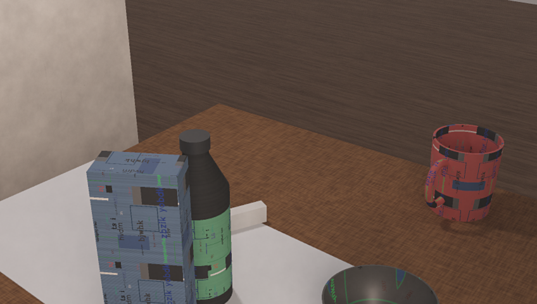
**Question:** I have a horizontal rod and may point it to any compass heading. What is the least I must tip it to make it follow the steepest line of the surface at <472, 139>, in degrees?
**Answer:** 89

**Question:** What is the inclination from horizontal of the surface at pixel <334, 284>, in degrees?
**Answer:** 78

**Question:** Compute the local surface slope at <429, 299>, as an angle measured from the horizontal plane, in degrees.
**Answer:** 75

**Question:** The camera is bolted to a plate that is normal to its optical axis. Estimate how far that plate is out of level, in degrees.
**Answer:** 63

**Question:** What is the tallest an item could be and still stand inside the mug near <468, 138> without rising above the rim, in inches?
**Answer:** 3.7

